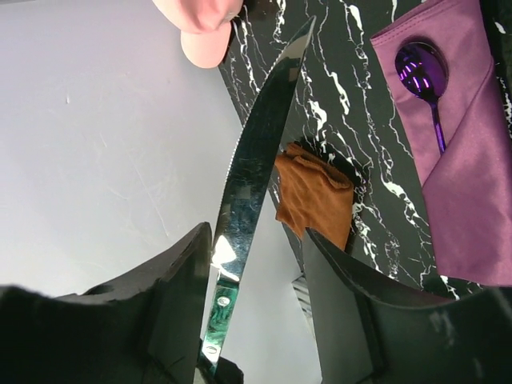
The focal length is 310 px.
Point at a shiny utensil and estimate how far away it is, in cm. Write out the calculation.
Location: (251, 166)
Edges: (226, 184), (264, 195)
Span in the image = sqrt((264 - 226)^2 + (195 - 184)^2) = 40 px
Physical span ≈ 1.7 cm
Depth = focal length * physical span / span in the image = 310 * 1.7 / 40 = 13.2 cm
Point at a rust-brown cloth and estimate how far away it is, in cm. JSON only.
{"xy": [317, 192], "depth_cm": 45.9}
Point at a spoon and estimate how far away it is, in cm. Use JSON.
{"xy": [422, 71], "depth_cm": 25.1}
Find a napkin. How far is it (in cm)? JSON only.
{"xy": [466, 182], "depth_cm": 26.7}
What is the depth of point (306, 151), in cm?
46.0
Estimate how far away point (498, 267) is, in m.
0.270
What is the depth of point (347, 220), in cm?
43.8
